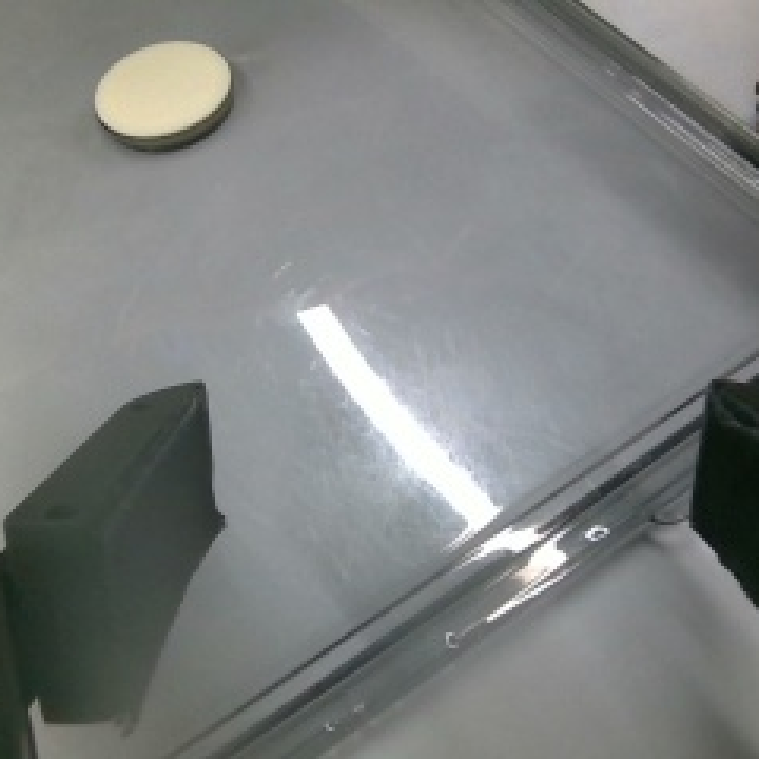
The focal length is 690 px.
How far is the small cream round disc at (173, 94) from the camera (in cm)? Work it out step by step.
Real size: about 3.5 cm
Edge pixels: (96, 94), (229, 94)
Apparent size = 229 - 96 = 133 px
Distance from the camera = focal length * real size / apparent size = 690 * 3.5 / 133 = 18.2 cm
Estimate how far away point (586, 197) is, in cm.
15.1
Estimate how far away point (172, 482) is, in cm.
8.0
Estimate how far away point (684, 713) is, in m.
0.103
